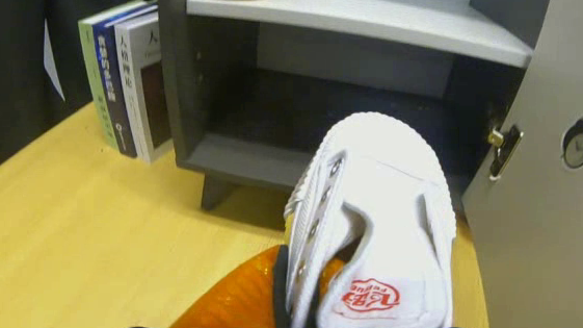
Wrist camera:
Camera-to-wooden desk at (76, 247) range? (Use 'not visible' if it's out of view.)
37.7cm
